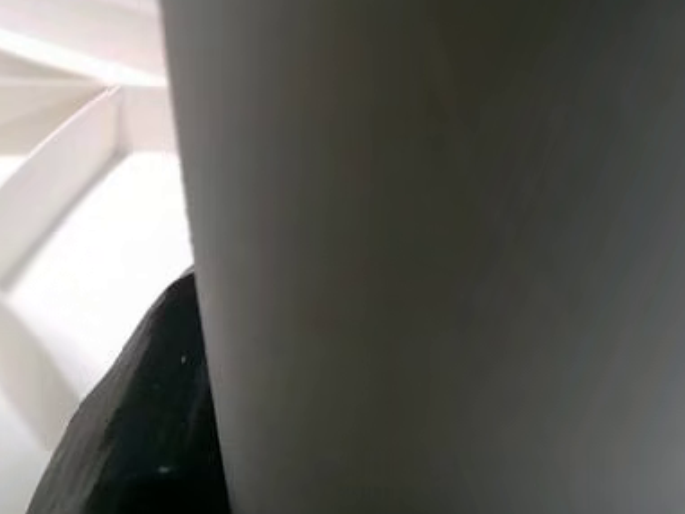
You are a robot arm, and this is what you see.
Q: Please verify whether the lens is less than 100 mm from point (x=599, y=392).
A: yes
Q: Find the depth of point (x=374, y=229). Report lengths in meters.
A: It's 0.052 m away.
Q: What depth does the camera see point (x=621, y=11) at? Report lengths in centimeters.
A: The depth is 4.2 cm.
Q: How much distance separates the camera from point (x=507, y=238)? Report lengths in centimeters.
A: Roughly 5.1 cm.
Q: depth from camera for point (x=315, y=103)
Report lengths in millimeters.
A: Looks like 49 mm.
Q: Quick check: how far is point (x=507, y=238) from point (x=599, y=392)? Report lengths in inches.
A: I'd say 0.6 in.
